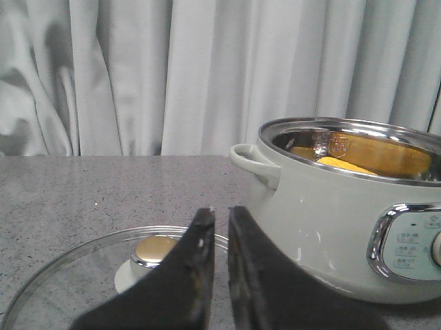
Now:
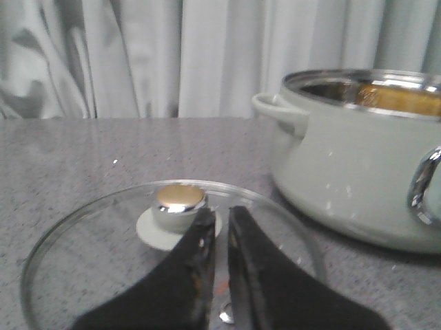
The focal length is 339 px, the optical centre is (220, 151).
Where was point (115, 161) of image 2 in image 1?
[96, 203]
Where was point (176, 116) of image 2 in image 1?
[158, 154]
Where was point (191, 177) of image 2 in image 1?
[170, 221]
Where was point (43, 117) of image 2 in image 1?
[25, 154]
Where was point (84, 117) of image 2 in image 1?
[67, 155]
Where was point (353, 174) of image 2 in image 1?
[320, 228]
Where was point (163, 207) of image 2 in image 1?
[141, 262]
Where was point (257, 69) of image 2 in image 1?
[238, 110]
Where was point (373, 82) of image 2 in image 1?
[343, 130]
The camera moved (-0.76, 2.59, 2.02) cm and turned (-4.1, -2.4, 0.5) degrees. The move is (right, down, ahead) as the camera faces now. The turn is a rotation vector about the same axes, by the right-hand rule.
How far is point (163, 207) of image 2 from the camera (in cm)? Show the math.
In image 1: (141, 262)
Lens distortion: small
Corrected for the turn = (141, 262) rotated by (4.1, 2.4, -0.5) degrees = (158, 235)
Disparity in y = 235 - 207 = 28 px
Pixels from centre = 235 - 151 = 84 px
Depth = (focal length · move down - pixels from centre · move ahead) / disparity = (339 · 2.59 - 84 · 2.02) / 28 = (878.01 - 169.68) / 28 = 708.33 / 28 = 25.3 cm
